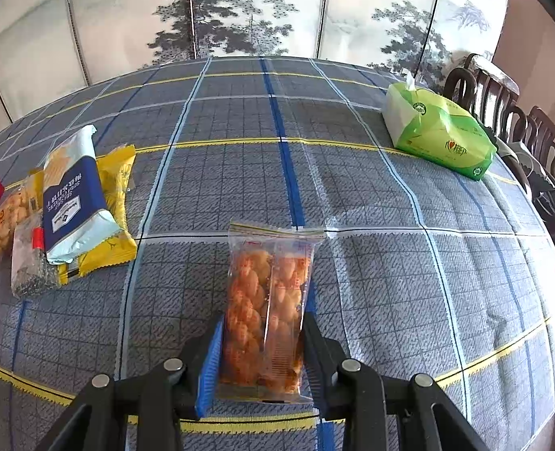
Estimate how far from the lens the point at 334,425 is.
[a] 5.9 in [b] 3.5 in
b
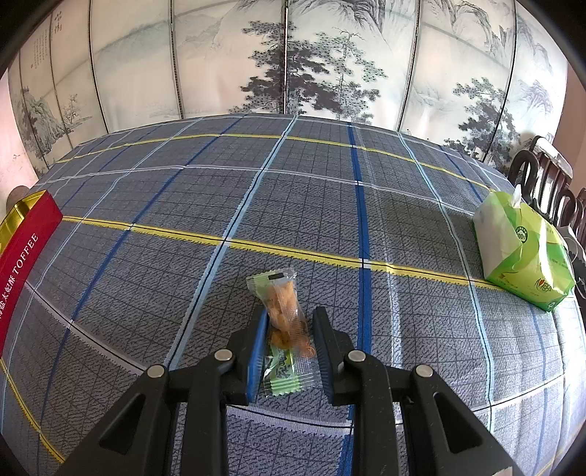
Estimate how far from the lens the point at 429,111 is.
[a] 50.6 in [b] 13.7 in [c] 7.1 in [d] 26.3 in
d
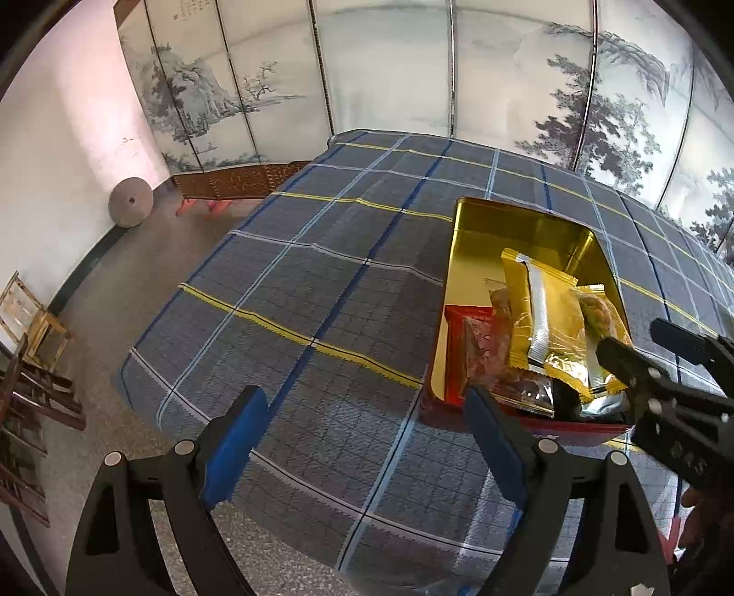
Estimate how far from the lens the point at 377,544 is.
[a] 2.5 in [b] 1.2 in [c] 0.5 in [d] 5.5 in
d
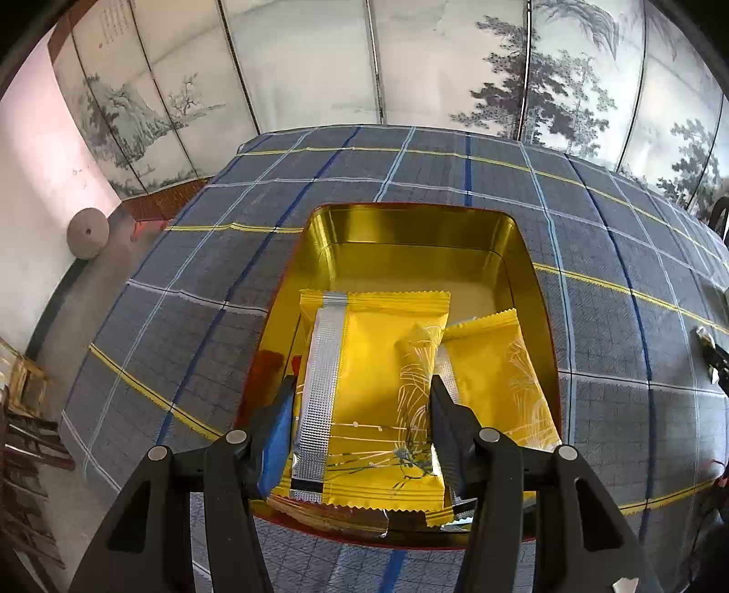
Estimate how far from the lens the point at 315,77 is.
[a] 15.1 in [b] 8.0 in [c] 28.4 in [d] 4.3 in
c
